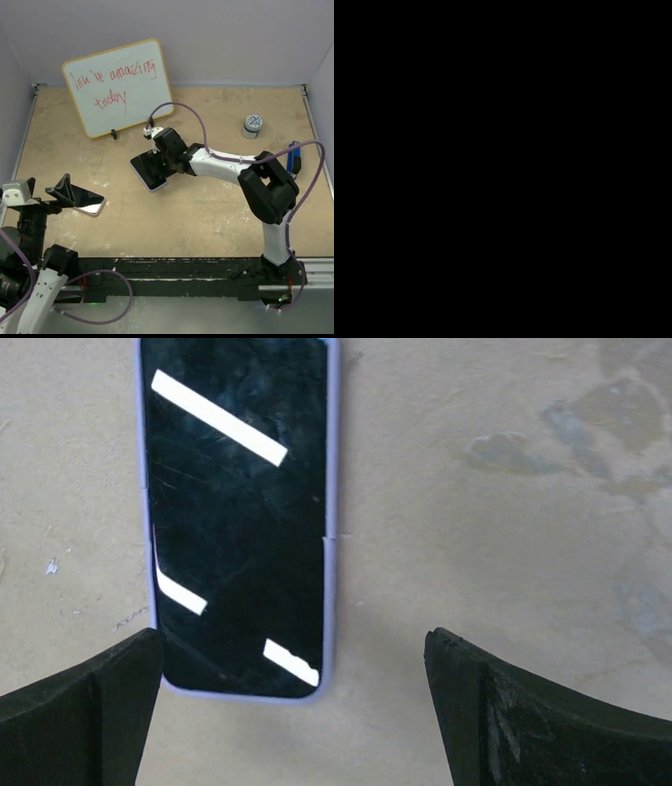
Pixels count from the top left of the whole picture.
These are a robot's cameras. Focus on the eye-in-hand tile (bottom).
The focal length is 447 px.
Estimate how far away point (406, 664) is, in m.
0.182
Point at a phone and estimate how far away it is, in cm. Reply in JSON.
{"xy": [240, 513], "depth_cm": 17.0}
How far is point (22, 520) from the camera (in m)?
0.197
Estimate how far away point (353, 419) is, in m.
0.165
